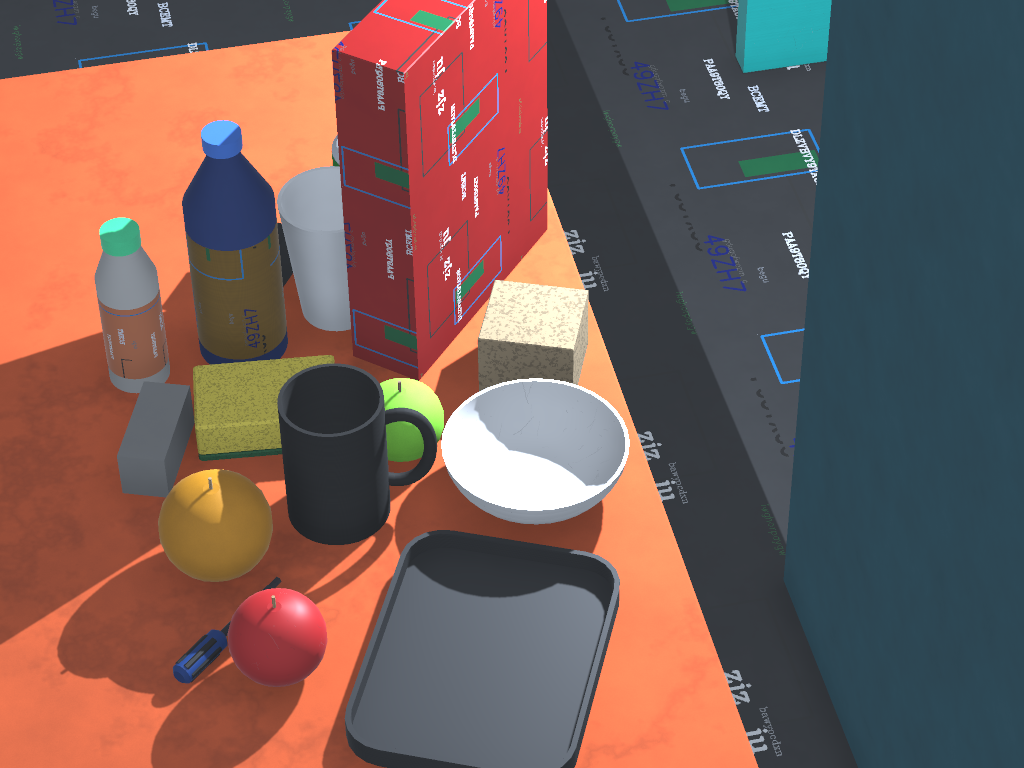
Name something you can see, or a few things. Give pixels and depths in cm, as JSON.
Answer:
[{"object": "screwdriver", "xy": [205, 651], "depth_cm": 190.3}, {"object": "bowl", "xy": [535, 450], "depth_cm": 206.0}]

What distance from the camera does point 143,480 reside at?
202.6 cm

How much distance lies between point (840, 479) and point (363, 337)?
83.7cm

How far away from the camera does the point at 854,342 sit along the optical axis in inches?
105.54

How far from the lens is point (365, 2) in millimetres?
3965

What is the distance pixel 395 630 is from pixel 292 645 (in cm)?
10.0

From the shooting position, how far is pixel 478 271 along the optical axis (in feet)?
7.07

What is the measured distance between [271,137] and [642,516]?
21.61 inches

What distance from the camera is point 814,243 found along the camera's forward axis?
276.9 cm

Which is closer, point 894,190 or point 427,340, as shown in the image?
point 427,340

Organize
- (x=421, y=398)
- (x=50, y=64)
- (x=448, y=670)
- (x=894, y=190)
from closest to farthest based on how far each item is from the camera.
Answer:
(x=448, y=670) < (x=421, y=398) < (x=894, y=190) < (x=50, y=64)

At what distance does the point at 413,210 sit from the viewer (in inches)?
79.10

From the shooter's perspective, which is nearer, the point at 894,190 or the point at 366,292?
the point at 366,292

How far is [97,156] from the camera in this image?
233.3 centimetres

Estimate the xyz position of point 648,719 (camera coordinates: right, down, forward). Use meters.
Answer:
(0.094, 0.231, 1.874)

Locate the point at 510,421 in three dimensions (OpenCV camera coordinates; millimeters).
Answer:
(-1, 28, 2065)

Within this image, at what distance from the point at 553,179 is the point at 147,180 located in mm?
1406

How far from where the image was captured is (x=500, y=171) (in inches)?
83.78
